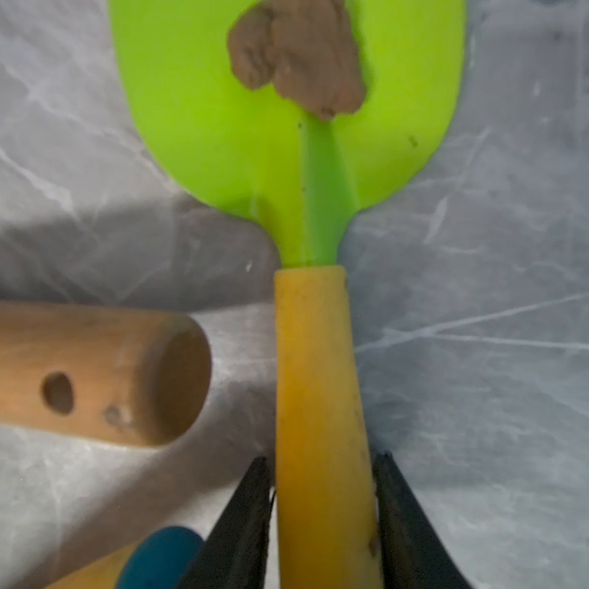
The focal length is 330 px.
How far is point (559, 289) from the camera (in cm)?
8.8
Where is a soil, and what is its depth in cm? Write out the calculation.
Location: (297, 50)
Edges: (230, 60), (360, 60)
Size in the image = 360 - 230 = 130 px
Physical size ≈ 2.8 cm
Distance = focal length · physical size / size in the image = 330 · 2.8 / 130 = 7.1 cm
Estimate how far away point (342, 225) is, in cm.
8.1
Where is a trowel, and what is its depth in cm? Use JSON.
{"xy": [285, 153], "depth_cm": 7.5}
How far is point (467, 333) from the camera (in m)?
0.091
